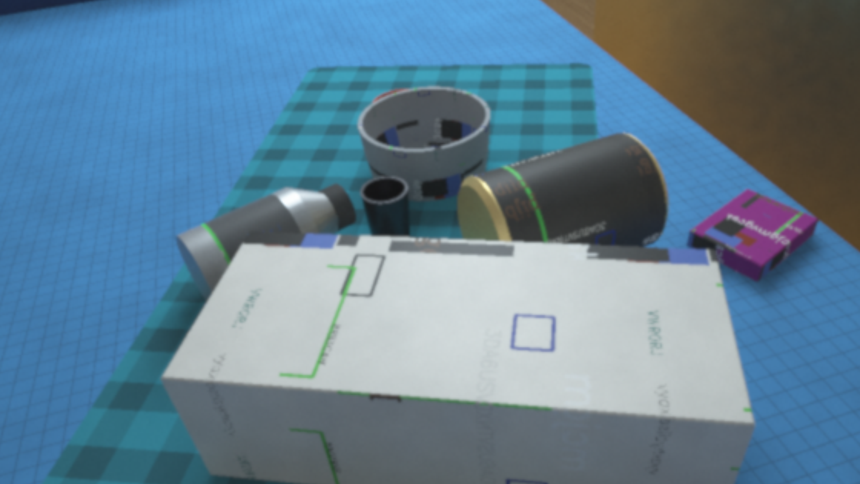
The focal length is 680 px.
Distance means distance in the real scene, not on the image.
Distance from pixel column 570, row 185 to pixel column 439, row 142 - 20 centimeters
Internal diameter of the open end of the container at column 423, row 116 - 9 centimeters
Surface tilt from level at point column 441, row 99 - 87°
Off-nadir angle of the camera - 52°
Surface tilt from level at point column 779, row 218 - 0°
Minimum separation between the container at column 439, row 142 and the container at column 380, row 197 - 2 centimeters
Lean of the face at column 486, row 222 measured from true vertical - 1°
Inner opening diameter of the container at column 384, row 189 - 3 centimeters
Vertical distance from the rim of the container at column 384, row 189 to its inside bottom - 3 centimeters
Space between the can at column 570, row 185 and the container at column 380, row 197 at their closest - 4 centimeters
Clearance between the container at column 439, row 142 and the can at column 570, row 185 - 6 centimeters
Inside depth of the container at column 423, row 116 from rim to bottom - 4 centimeters
